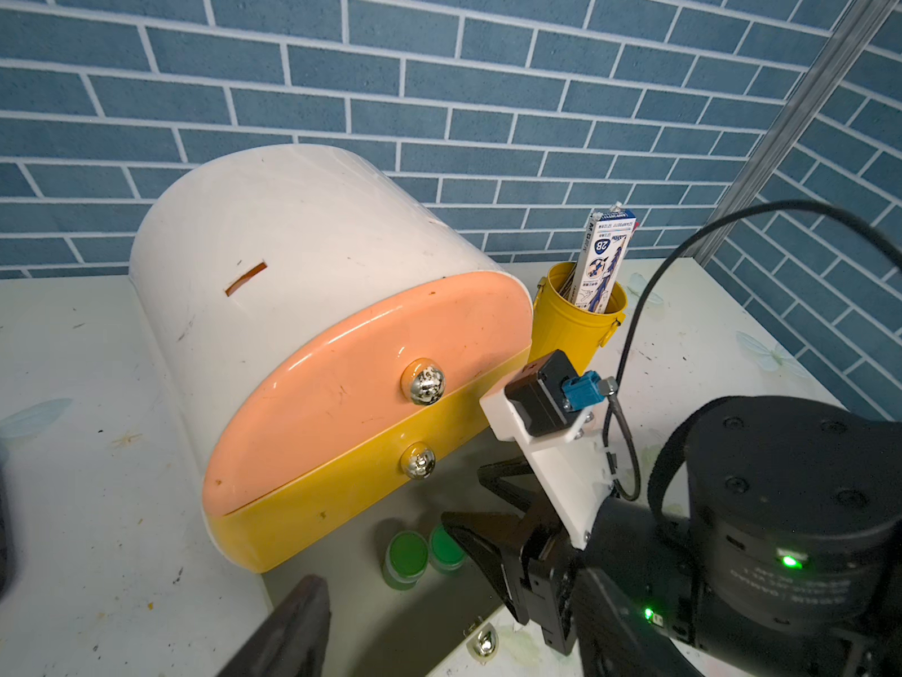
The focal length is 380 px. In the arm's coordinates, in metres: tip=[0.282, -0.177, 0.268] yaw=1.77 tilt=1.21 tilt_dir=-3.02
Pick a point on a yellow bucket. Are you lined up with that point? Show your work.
Yellow bucket: pixel (575, 330)
Spot straight below the gripper: below the image
Gap right in the image ≈ 0.180 m
Gap up in the image ≈ 0.297 m
Image right, in the arm's axes = (cos(yaw), sin(yaw)) = (cos(1.77), sin(1.77)) = (-0.198, 0.980)
Image up, in the arm's axes = (-sin(yaw), cos(yaw)) = (-0.980, -0.198)
Move = gap right × image right + gap up × image up = 0.180 × (-0.198, 0.980) + 0.297 × (-0.980, -0.198) = (-0.327, 0.118) m
New position = tip + move = (0.282, -0.177) + (-0.327, 0.118) = (-0.045, -0.059) m
Distance to move = √((-0.327)² + 0.118²) = 0.348 m
Lined up (within 0.02 m)? 0.348 ≥ 0.02, so no
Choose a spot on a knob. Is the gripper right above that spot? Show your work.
Knob: pixel (421, 379)
Spot straight below the gripper: below the image
Gap right in the image ≈ -0.007 m
Gap up in the image ≈ 0.097 m
Image right, in the arm's axes = (cos(yaw), sin(yaw)) = (cos(1.77), sin(1.77)) = (-0.198, 0.980)
Image up, in the arm's axes = (-sin(yaw), cos(yaw)) = (-0.980, -0.198)
Move = gap right × image right + gap up × image up = -0.007 × (-0.198, 0.980) + 0.097 × (-0.980, -0.198) = (-0.094, -0.026) m
New position = tip + move = (0.282, -0.177) + (-0.094, -0.026) = (0.188, -0.203) m
Distance to move = √((-0.094)² + (-0.026)²) = 0.098 m
Lined up (within 0.02 m)? 0.098 ≥ 0.02, so no
